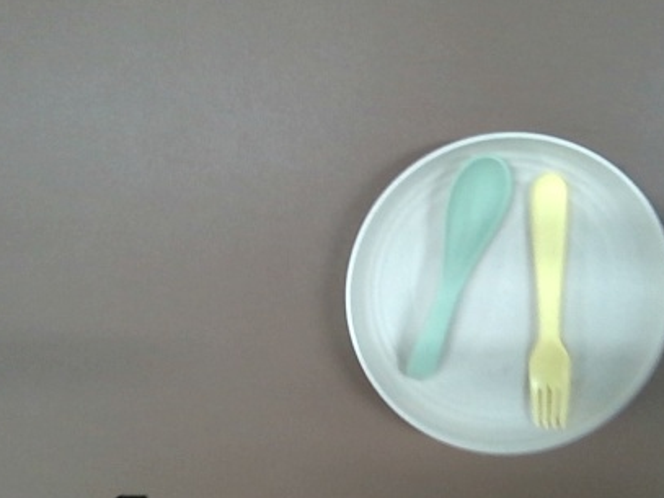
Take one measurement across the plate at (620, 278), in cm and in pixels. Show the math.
True size ≈ 20.3 cm
Edge pixels: (510, 133), (510, 453)
Size in pixels = 453 - 133 = 320 px
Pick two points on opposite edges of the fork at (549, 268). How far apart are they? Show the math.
True size ≈ 16.4 cm
Edge pixels: (549, 173), (549, 428)
Size in pixels = 428 - 173 = 255 px
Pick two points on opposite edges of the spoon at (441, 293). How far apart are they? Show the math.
True size ≈ 14.6 cm
Edge pixels: (409, 374), (495, 159)
Size in pixels = √((495 - 409)² + (374 - 159)²) = 232 px
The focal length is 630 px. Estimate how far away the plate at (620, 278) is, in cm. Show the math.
Depth = focal length · true size / size in pixels = 630 · 20.3 / 320 = 40.0 cm
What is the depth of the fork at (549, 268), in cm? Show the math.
Depth = focal length · true size / size in pixels = 630 · 16.4 / 255 = 40.5 cm
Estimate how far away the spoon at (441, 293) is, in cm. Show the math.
Depth = focal length · true size / size in pixels = 630 · 14.6 / 232 = 39.6 cm
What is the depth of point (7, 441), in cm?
43.7
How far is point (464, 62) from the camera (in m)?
0.382
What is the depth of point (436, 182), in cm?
39.3
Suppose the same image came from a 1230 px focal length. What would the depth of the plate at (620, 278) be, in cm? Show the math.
Depth = focal length · true size / size in pixels = 1230 · 20.3 / 320 = 78.0 cm
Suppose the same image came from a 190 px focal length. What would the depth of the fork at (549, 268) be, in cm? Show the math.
Depth = focal length · true size / size in pixels = 190 · 16.4 / 255 = 12.2 cm
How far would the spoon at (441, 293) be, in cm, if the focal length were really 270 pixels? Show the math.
Depth = focal length · true size / size in pixels = 270 · 14.6 / 232 = 17.0 cm
